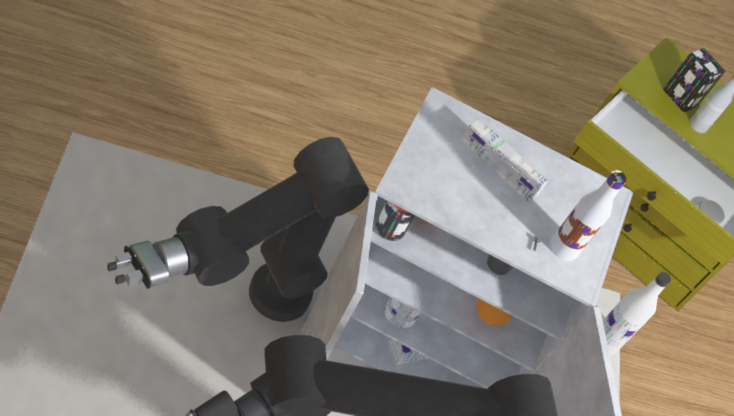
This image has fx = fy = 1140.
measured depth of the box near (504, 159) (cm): 222
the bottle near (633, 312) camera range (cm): 262
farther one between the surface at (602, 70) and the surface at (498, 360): surface at (602, 70)
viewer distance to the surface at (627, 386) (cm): 358
